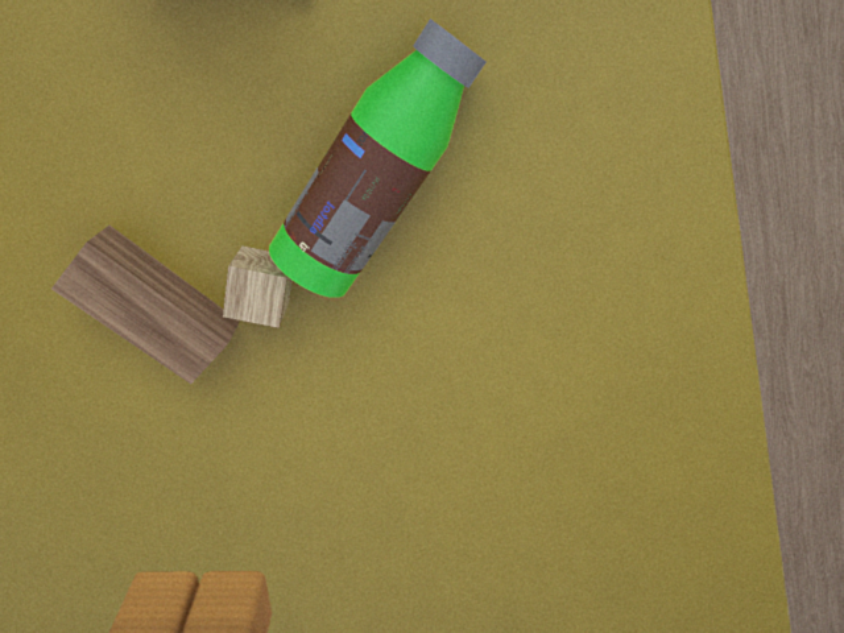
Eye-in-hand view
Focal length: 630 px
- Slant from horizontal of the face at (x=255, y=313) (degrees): 0
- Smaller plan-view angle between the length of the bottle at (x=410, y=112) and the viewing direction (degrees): 37
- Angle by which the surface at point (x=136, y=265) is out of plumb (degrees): 0
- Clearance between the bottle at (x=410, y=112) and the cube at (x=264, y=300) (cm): 0.8
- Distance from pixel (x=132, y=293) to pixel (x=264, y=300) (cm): 6.6
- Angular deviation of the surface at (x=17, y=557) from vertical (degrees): 90
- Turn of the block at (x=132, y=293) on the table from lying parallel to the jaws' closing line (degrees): 44
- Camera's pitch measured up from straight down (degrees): 27
